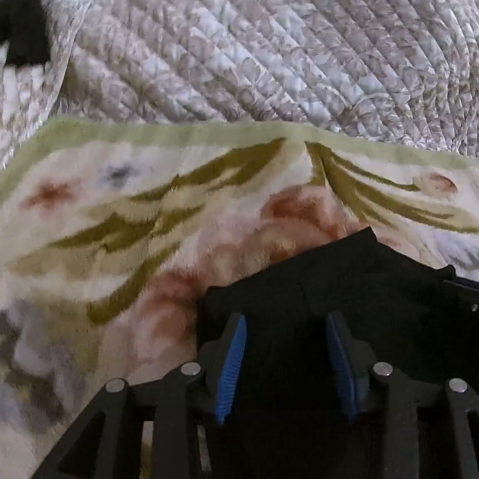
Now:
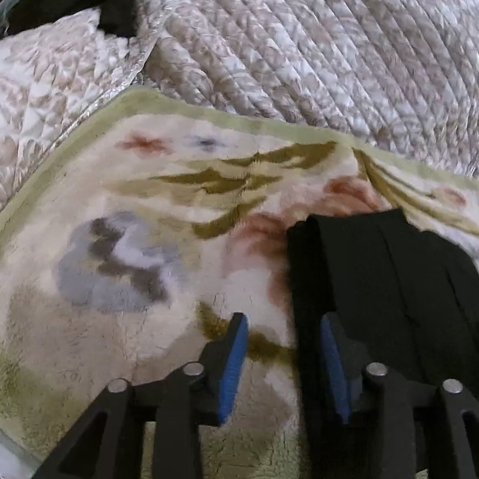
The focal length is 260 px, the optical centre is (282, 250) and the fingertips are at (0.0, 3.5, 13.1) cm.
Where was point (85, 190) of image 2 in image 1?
out of view
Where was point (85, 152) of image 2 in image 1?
out of view
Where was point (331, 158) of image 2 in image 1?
[276, 162]
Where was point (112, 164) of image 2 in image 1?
[14, 233]
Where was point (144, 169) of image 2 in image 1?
[44, 232]
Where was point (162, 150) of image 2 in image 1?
[66, 199]
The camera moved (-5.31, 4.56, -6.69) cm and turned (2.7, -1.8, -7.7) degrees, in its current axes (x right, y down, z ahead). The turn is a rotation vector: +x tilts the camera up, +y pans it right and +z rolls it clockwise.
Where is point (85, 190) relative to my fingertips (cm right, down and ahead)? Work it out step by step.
In image 1: out of view, so can't triangulate
Estimated depth ≈ 17.3 cm
Right of the camera ≈ -17.1 cm
Down from the camera ≈ -5.2 cm
From the fingertips = (right, down, depth) - fingertips = (-17.1, -5.2, 17.3) - (0.0, 3.5, 13.1) = (-17.1, -8.7, 4.2) cm
Is that point where the fingertips would close? no
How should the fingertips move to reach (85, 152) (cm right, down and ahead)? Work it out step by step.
In image 1: out of view, so can't triangulate
Estimated depth ≈ 19.6 cm
Right of the camera ≈ -20.2 cm
Down from the camera ≈ -10.1 cm
From the fingertips = (right, down, depth) - fingertips = (-20.2, -10.1, 19.6) - (0.0, 3.5, 13.1) = (-20.2, -13.6, 6.5) cm
Is that point where the fingertips would close? no
